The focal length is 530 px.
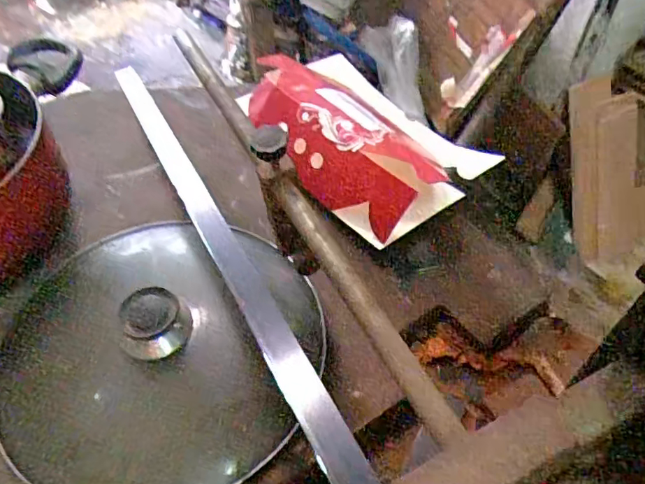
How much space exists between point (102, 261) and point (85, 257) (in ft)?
0.052

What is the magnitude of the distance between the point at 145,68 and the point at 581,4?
2.000 meters

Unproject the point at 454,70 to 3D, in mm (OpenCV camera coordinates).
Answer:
(309, -401, 1243)

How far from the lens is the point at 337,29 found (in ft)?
4.405

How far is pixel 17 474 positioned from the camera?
36.0 cm

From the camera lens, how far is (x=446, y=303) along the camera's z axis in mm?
472

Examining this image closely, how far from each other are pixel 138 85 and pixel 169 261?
272 millimetres

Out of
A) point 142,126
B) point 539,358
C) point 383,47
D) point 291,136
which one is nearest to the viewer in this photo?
point 539,358

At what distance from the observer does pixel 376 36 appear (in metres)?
1.290

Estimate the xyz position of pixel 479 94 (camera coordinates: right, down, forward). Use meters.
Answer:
(0.381, -0.359, 1.294)

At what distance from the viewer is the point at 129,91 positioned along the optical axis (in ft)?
2.175

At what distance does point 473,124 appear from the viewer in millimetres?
1393

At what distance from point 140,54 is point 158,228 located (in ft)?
7.709

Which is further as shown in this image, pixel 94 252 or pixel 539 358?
pixel 94 252

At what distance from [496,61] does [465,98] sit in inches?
4.63

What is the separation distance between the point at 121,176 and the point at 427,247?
0.327m

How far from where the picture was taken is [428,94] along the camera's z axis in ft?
4.219

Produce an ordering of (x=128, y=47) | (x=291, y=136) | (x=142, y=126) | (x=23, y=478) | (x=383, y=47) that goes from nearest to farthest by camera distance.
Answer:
(x=23, y=478), (x=291, y=136), (x=142, y=126), (x=383, y=47), (x=128, y=47)

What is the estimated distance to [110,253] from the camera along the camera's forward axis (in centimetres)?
50.2

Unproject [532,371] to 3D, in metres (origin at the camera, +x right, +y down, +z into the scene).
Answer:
(0.171, 0.105, 0.431)

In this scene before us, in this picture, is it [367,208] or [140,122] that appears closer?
[367,208]

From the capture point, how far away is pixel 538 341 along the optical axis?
446 millimetres

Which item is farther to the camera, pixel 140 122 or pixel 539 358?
pixel 140 122
